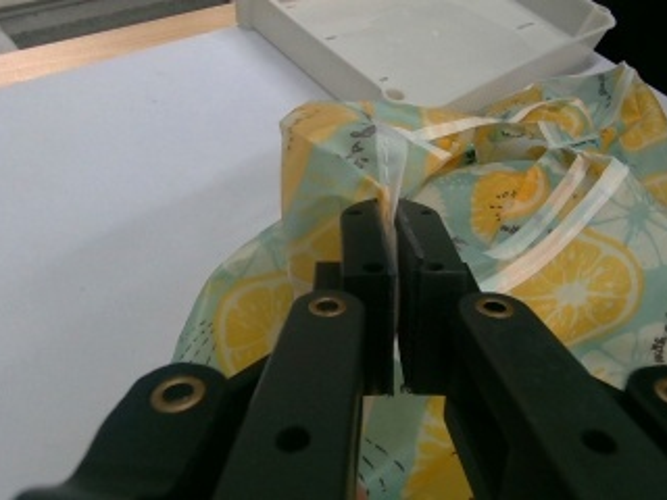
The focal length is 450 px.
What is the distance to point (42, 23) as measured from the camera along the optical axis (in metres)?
1.375

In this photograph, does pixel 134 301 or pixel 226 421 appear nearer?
pixel 226 421

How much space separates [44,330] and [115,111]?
0.497ft

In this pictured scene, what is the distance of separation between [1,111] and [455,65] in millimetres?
338

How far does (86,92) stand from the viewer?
29.6 cm

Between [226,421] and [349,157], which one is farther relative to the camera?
[349,157]

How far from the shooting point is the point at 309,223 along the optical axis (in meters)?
0.141

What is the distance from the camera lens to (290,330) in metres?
0.072

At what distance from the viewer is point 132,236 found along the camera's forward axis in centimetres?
23.9

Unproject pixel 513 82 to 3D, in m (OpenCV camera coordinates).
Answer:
(0.142, -0.132, 0.349)

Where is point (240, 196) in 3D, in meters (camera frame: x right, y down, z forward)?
(-0.054, -0.031, 0.267)

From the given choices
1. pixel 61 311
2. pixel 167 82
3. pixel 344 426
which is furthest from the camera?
pixel 167 82

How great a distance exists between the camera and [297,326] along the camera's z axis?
0.238 ft

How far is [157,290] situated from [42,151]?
11.6 cm

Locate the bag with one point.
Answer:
(580, 259)

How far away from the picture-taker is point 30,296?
21.1cm

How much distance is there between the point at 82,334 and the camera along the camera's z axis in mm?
204

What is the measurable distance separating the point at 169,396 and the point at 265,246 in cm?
11.0
